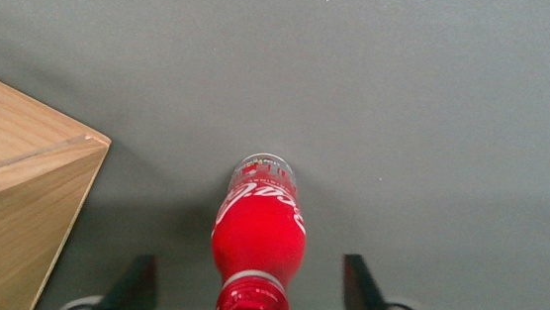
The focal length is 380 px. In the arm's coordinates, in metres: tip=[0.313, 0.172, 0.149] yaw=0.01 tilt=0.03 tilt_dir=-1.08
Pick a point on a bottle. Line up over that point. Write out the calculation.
Bottle: at (258, 235)
Going straight down, the gripper lands at: (244, 267)
Offset right in the picture ≈ 0.005 m
Offset up in the picture ≈ 0.001 m
Picture right, in the arm's axes = (cos(yaw), sin(yaw)) = (cos(0.01), sin(0.01)) = (1.000, 0.010)
Picture up, in the arm's axes = (-sin(yaw), cos(yaw)) = (-0.010, 1.000)
Move = offset right · picture right + offset up · picture up = 0.005 · (1.000, 0.010) + 0.001 · (-0.010, 1.000) = (0.005, 0.001) m
Goal = tip + move = (0.313, 0.172) + (0.005, 0.001) = (0.318, 0.173) m
Distance to move = √(0.005² + 0.001²) = 0.005 m
Already lined up (within 0.02 m)? 0.005 < 0.02, so yes
